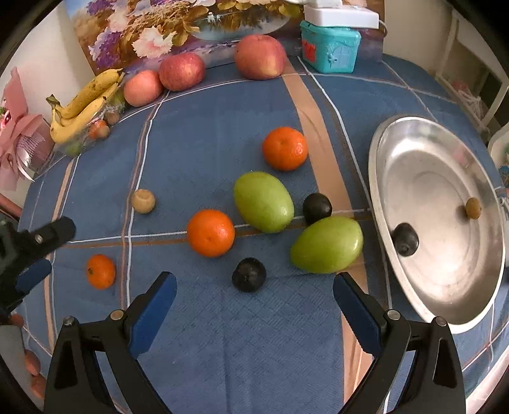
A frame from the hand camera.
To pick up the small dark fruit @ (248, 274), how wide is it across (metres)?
0.023 m

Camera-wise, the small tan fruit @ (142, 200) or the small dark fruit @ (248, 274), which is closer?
the small dark fruit

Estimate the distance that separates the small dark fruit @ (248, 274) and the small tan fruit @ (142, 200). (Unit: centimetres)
12.6 cm

